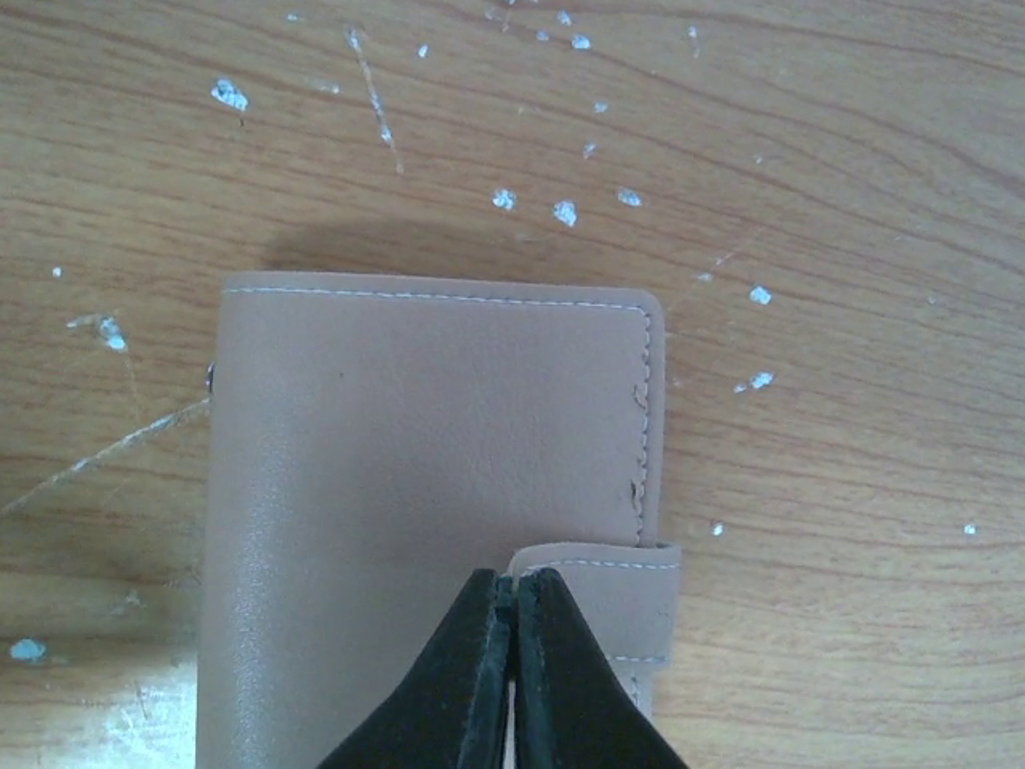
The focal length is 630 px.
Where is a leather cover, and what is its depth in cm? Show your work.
Location: (422, 431)
Edge pixels: (208, 519), (656, 533)
Size in pixels = sqrt((656 - 208)^2 + (533 - 519)^2) = 448 px
True size ≈ 7.5 cm
Distance = focal length * true size / size in pixels = 630 * 7.5 / 448 = 10.5 cm
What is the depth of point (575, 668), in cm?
6.2
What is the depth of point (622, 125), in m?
0.125
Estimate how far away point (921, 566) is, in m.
0.142
